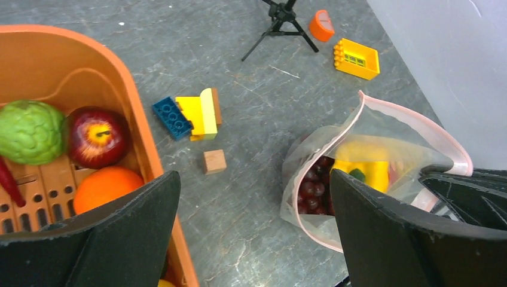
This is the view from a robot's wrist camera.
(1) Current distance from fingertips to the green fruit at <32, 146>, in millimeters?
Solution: That's about 268 millimeters.
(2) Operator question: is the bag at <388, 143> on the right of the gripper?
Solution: Yes.
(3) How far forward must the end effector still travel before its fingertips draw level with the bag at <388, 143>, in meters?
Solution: 0.069 meters from the fingertips.
